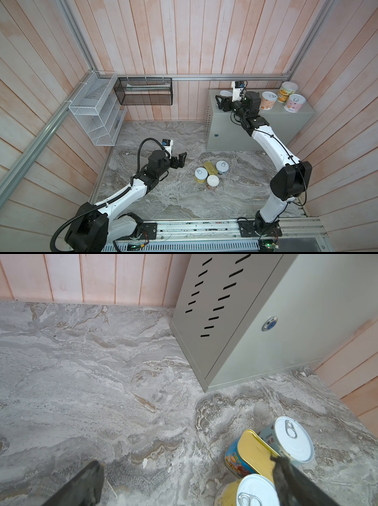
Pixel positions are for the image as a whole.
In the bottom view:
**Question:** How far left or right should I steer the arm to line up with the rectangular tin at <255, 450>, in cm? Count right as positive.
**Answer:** 11

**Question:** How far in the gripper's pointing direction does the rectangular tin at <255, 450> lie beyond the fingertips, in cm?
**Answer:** 13

